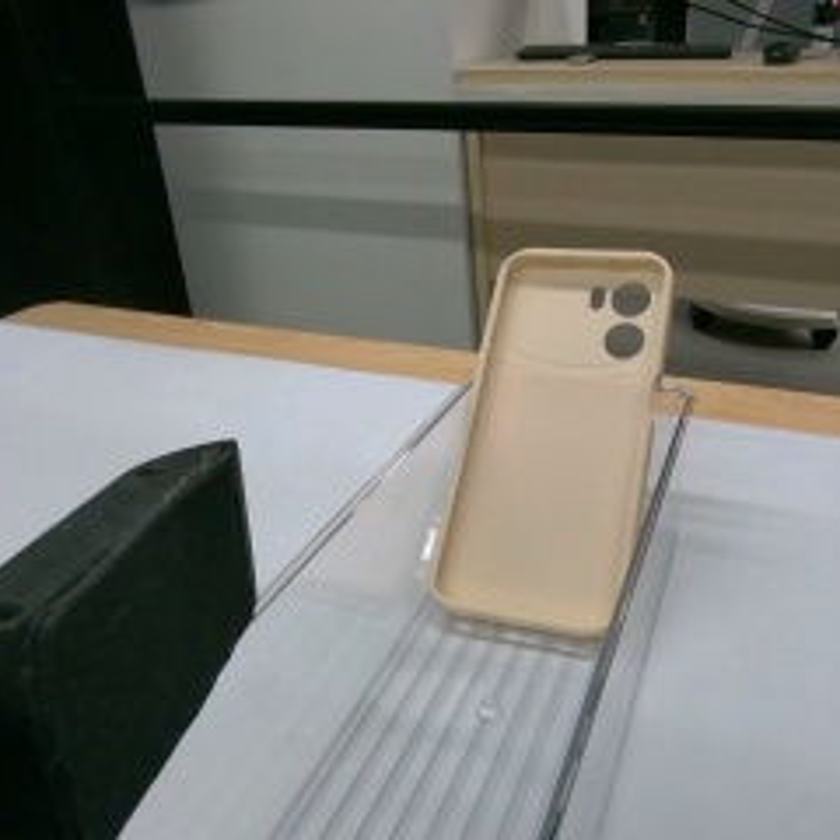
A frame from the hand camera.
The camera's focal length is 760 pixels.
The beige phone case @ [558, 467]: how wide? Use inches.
It measures about 3.1 in.
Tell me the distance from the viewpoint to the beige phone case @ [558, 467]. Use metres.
The depth is 0.314 m.
